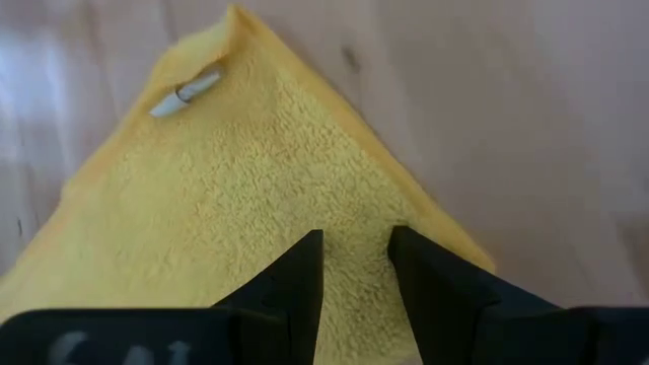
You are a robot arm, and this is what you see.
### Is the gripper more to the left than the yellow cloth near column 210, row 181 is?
nope

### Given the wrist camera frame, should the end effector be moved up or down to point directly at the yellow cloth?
up

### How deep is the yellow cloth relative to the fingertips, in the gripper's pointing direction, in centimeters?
2.4 centimetres

